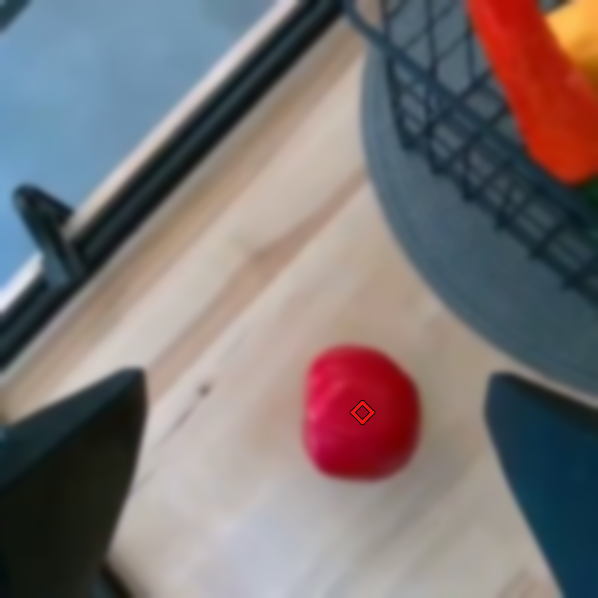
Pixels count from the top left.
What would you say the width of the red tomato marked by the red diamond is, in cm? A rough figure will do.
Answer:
I'd estimate 6 cm.
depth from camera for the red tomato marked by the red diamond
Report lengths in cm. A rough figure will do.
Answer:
I'd say 26 cm.
